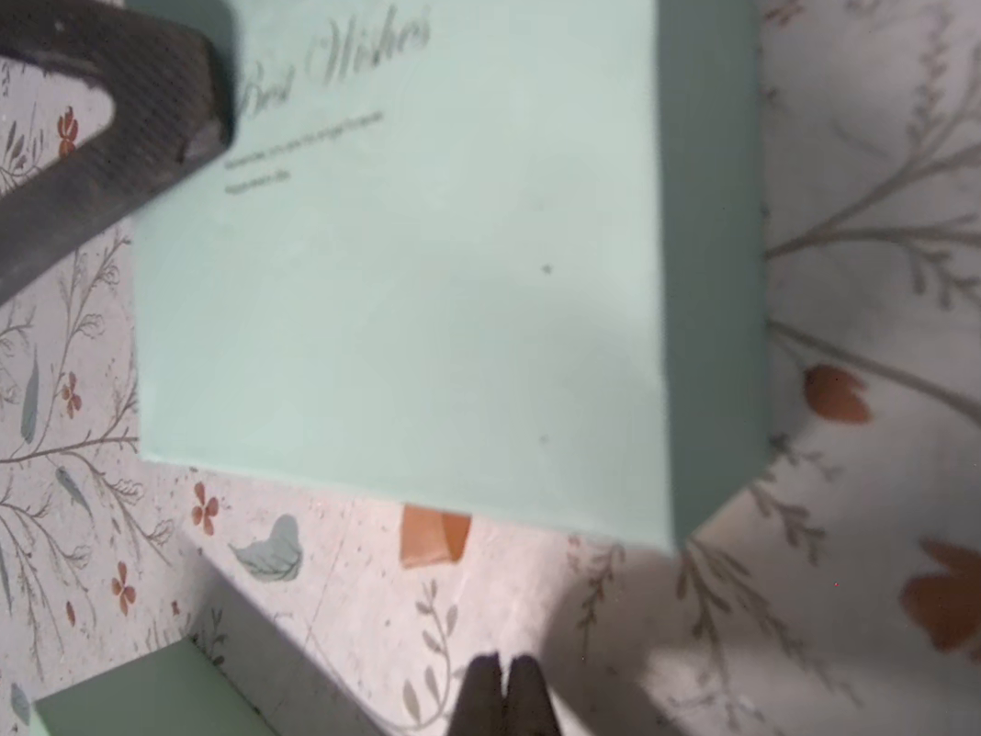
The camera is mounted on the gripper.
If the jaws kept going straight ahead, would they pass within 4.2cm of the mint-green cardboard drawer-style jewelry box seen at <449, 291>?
no

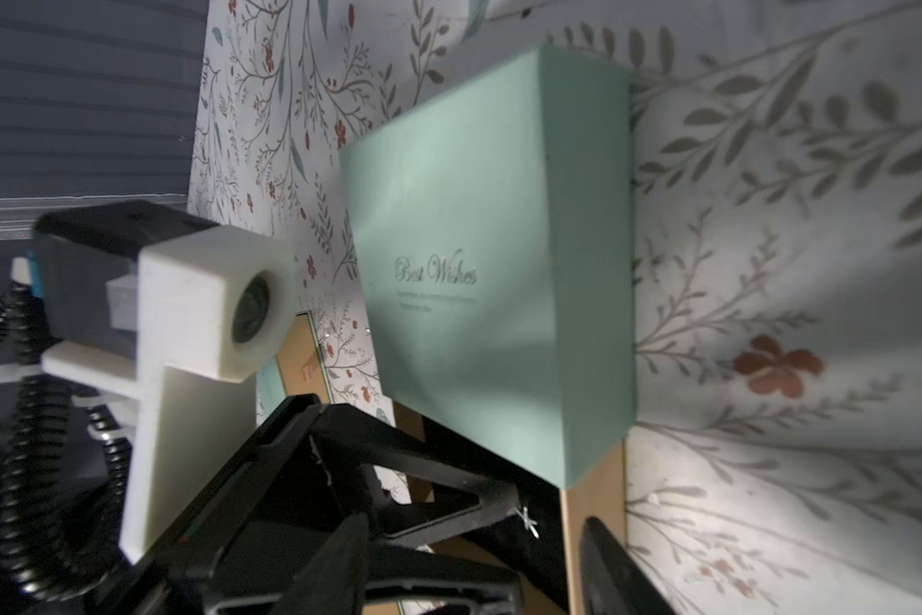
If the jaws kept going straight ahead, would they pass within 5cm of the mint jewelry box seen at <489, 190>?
no

